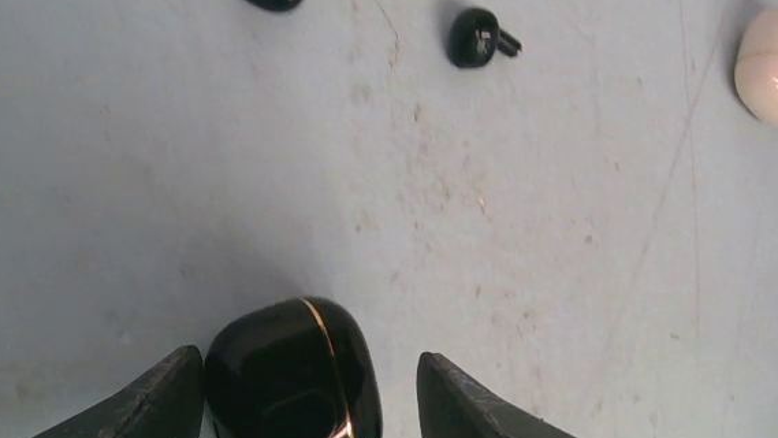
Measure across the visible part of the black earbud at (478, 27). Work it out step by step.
True span ≈ 1.6 cm
Edges: (473, 8), (487, 61)
Apparent span = √((487 − 473)² + (61 − 8)²) = 55 px
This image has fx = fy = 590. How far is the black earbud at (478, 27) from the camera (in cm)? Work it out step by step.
Distance from the camera = focal length × true span ÷ apparent span = 590 × 1.6 ÷ 55 = 17.2 cm
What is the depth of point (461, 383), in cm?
12.3
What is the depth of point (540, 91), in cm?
20.9
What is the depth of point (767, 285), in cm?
30.0
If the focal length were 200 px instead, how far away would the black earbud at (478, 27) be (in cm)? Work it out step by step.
Distance from the camera = focal length × true span ÷ apparent span = 200 × 1.6 ÷ 55 = 5.8 cm
